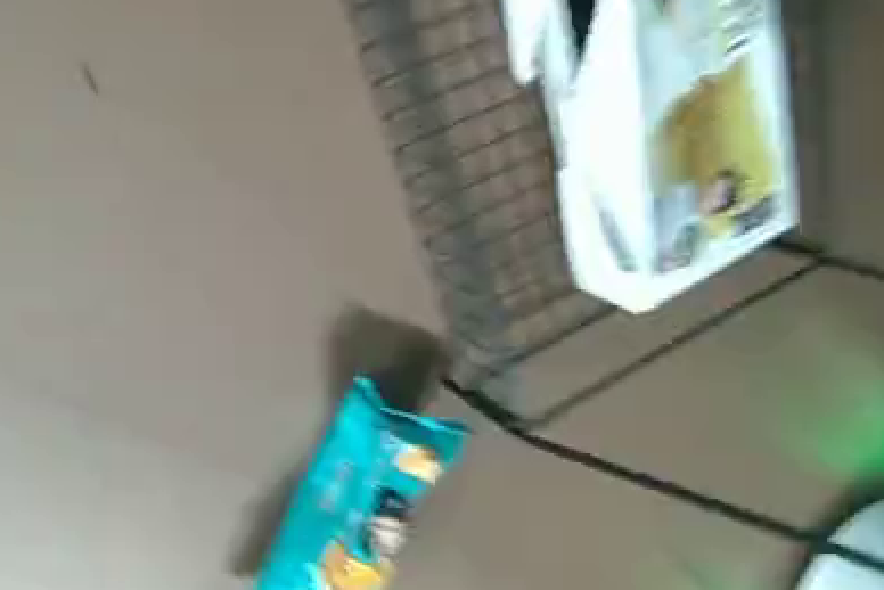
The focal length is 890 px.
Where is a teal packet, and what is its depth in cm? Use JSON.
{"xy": [381, 459], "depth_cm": 34.8}
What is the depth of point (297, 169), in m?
0.329
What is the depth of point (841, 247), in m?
0.494
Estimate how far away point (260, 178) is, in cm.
32.3
